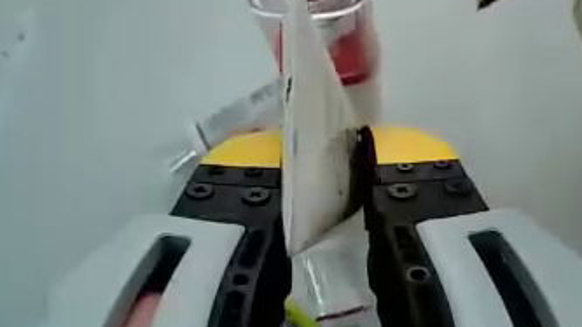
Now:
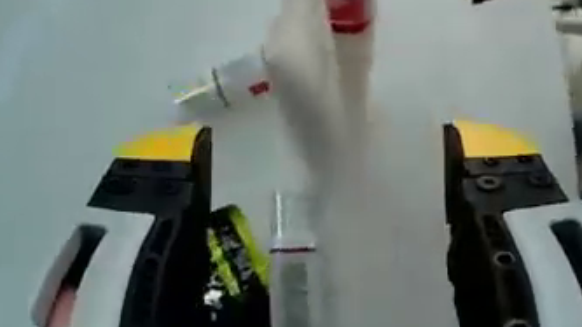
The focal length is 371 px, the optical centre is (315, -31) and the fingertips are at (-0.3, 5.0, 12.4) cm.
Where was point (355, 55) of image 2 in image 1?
[367, 103]
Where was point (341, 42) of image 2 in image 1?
[351, 93]
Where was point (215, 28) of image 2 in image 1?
[191, 70]
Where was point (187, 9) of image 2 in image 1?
[156, 52]
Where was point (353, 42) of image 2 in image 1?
[362, 91]
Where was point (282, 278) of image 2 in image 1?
out of view
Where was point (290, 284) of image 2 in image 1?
out of view
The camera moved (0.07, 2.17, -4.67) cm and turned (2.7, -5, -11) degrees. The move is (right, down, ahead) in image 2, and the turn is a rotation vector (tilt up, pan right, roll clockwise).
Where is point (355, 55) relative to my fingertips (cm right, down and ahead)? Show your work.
Same point in image 1: (367, 103)
Lens distortion: small
Without the rotation = (367, 103) rotated by (-2.7, 5, 11) degrees = (372, 136)
Parallax in y = 136 - 55 = 81 px
Pixels from centre = 136 - (-31) = 167 px
Depth = (focal length × move down - pixels from centre × move ahead) / parallax = (371 × 2.17 - 167 × (-4.67)) / 81 = (805.07 - (-779.89)) / 81 = 1584.96 / 81 = 19.6 cm
Right of the camera = (x - centre x) × depth / focal length = (355 - 315) × 19.6 / 371 = 2.1 cm
Down from the camera = (y - centre y) × depth / focal length = (55 - (-31)) × 19.6 / 371 = 4.5 cm
Offset = (right, down, depth) - fingertips = (2.1, 4.5, 19.6) - (-0.3, 5.0, 12.4) = (2.4, -0.5, 7.2) cm
Between the fingers? no
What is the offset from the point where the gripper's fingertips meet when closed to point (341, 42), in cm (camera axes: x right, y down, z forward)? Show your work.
Same point in image 1: (351, 93)
Lens distortion: small
Without the rotation = (351, 93) rotated by (-2.7, 5, 11) degrees = (358, 122)
Parallax in y = 122 - 42 = 80 px
Pixels from centre = 122 - (-31) = 153 px
Depth = (focal length × move down - pixels from centre × move ahead) / parallax = (371 × 2.17 - 153 × (-4.67)) / 80 = (805.07 - (-714.51)) / 80 = 1519.58 / 80 = 19.0 cm
Right of the camera = (x - centre x) × depth / focal length = (341 - 315) × 19.0 / 371 = 1.3 cm
Down from the camera = (y - centre y) × depth / focal length = (42 - (-31)) × 19.0 / 371 = 3.7 cm
Offset = (right, down, depth) - fingertips = (1.3, 3.7, 19.0) - (-0.3, 5.0, 12.4) = (1.6, -1.3, 6.6) cm
Between the fingers? no
